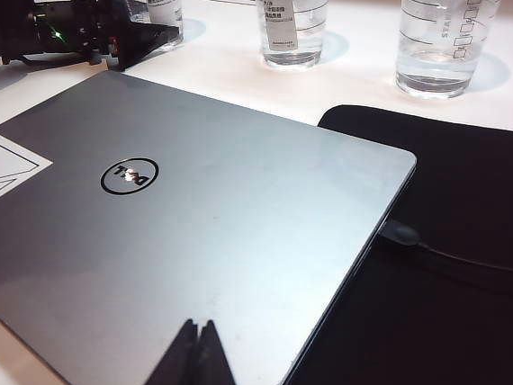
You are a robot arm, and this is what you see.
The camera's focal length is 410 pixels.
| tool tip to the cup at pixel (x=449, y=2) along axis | 282 mm |
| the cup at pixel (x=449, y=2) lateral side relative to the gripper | right |
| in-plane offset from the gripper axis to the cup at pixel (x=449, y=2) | right 164 mm / up 32 mm |
